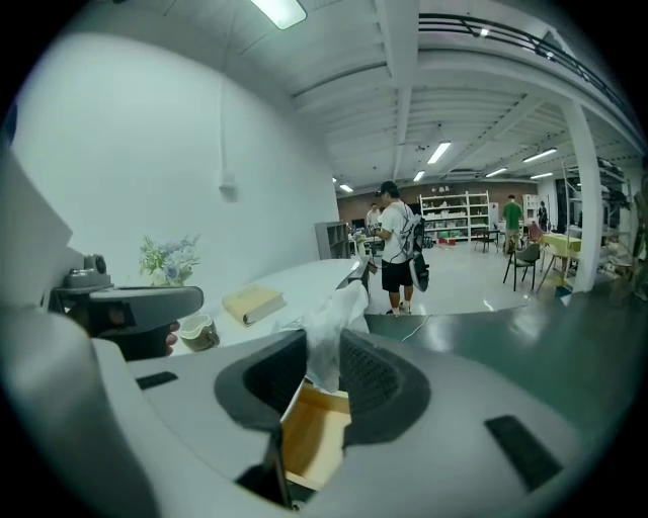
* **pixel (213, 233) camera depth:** 641mm.
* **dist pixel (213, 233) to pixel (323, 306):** 767mm.
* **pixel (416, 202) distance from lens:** 4597mm.
